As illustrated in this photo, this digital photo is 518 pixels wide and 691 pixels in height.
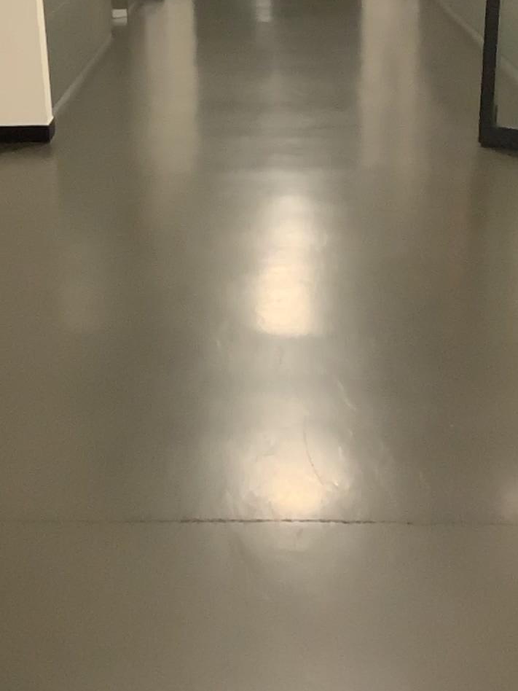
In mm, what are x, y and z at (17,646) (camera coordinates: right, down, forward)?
(-480, 595, 2331)

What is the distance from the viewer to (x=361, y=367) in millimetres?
3457

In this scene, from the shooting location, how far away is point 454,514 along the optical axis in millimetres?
2732

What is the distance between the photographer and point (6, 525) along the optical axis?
8.87 feet

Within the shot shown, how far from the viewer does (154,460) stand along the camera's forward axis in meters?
2.98

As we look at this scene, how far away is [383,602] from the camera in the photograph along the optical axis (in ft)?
8.02

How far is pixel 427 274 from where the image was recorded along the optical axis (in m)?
4.13

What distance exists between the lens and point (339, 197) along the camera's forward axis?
16.2 ft

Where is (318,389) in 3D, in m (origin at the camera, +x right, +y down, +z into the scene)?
(0.17, 0.12, 3.33)

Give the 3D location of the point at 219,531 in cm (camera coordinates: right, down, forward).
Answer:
(-9, 42, 268)

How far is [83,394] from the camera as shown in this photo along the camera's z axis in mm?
3313

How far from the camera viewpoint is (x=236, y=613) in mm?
2415
